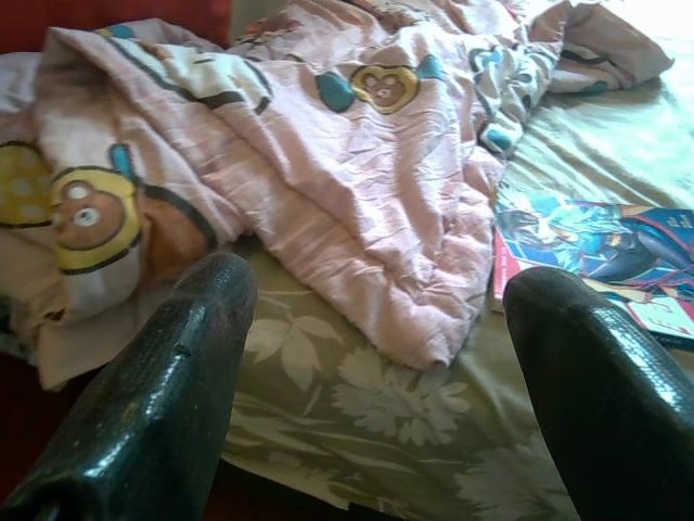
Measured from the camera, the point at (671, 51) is 0.804m away.
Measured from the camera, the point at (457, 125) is 0.481m away.
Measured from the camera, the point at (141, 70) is 0.369m away.
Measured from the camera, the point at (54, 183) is 0.311m away.
